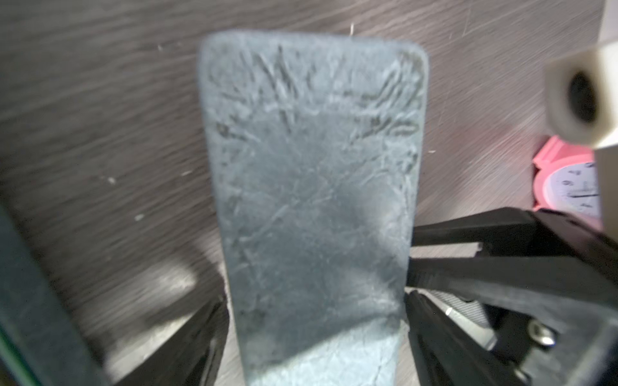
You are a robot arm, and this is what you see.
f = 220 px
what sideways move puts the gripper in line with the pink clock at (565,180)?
Right 26.4 centimeters.
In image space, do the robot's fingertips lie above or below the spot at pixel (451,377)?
Above.
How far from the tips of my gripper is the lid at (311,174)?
6.2 centimeters.
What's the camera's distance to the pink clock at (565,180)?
22.6 centimeters.
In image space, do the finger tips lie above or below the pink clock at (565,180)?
Below.
